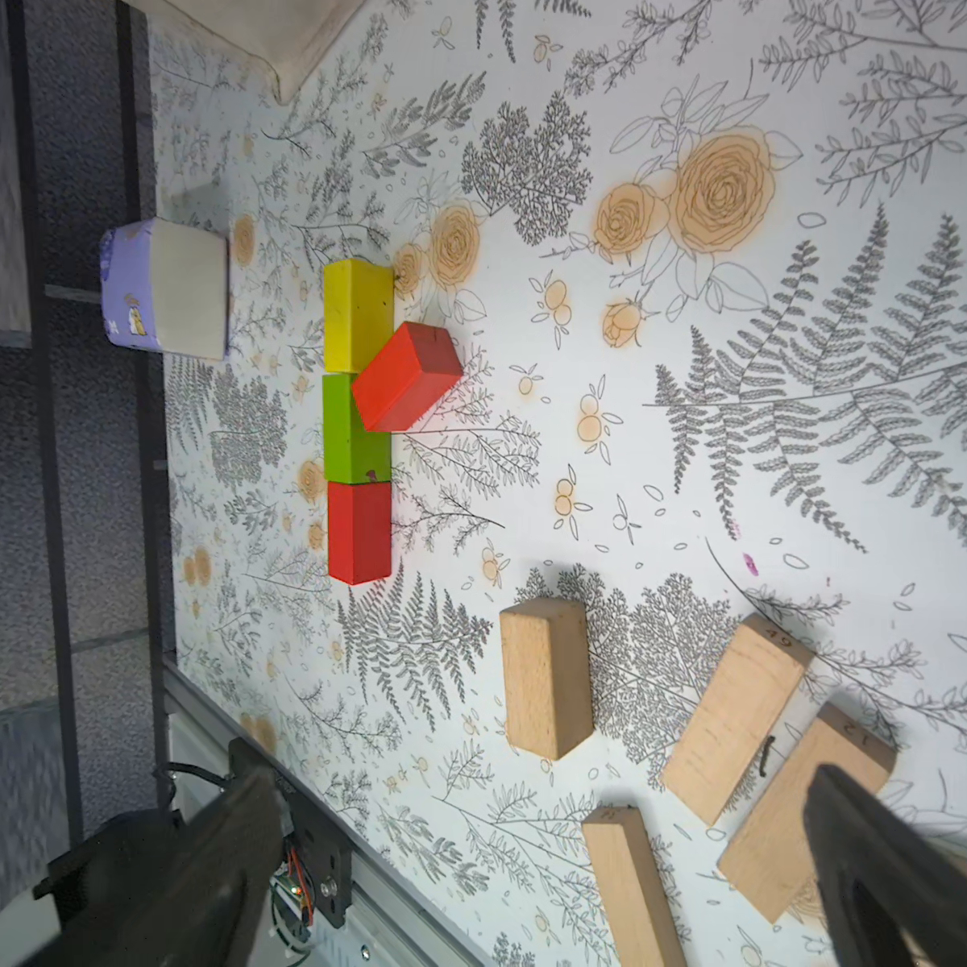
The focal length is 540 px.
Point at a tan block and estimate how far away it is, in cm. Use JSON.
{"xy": [761, 670], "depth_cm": 19.1}
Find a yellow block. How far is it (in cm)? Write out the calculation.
Pixel: (358, 284)
Endpoints: (324, 316), (392, 316)
Size in pixels = 392 - 324 = 68 px
Actual size: about 4.0 cm
Depth = focal length * actual size / size in pixels = 540 * 4.0 / 68 = 31.8 cm
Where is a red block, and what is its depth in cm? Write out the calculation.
Pixel: (411, 374)
Endpoints: (361, 421), (448, 334)
Size in pixels = sqrt((448 - 361)^2 + (421 - 334)^2) = 123 px
Actual size: about 6.8 cm
Depth = focal length * actual size / size in pixels = 540 * 6.8 / 123 = 29.9 cm
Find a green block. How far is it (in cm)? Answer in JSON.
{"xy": [358, 454], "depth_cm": 32.3}
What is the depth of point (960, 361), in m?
0.162
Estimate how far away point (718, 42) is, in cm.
19.9
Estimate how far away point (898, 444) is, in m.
0.173
